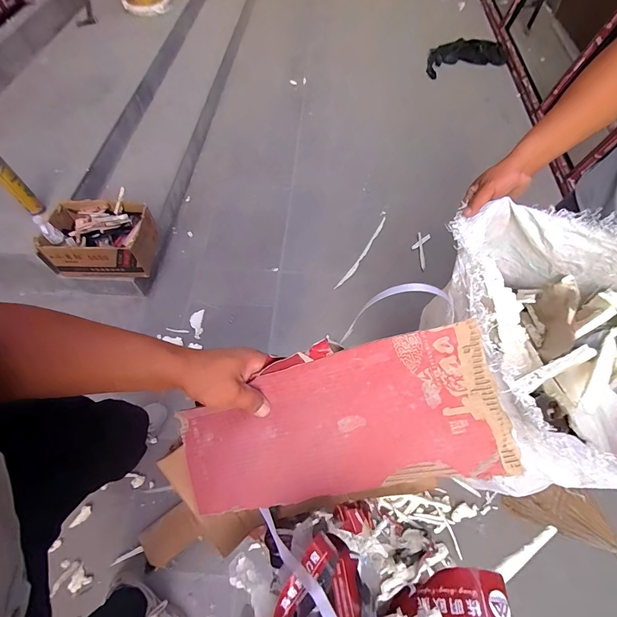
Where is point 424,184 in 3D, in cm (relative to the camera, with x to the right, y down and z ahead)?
(64.3, -68.8, 190.3)

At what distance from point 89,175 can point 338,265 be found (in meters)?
1.20

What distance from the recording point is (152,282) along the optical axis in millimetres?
1523

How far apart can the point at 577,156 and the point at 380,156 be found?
110.5 cm

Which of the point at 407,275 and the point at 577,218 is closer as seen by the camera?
the point at 577,218

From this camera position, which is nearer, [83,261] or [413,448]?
[413,448]

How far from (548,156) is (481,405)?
0.54 meters

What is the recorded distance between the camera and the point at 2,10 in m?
1.46

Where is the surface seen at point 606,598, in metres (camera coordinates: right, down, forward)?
(1.002, 0.975, 1.152)

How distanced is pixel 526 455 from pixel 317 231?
1.44 meters

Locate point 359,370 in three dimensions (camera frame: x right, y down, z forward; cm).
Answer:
(6.0, 7.4, 40.8)

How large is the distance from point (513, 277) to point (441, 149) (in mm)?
1386

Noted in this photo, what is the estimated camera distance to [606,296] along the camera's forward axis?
69.4 cm

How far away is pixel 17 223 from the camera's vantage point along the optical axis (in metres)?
1.28

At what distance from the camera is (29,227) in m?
1.25

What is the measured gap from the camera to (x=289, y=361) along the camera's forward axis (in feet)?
1.37

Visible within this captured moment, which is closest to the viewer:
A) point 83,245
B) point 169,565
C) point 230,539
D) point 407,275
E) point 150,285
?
point 230,539

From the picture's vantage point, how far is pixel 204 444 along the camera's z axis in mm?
469

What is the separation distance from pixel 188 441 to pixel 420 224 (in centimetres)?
168.2

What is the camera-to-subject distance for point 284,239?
1.78 metres

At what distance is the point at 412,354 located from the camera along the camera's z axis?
1.254ft

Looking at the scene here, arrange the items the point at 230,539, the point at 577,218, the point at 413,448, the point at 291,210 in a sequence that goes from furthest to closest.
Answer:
the point at 291,210, the point at 577,218, the point at 230,539, the point at 413,448

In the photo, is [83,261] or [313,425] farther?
[83,261]
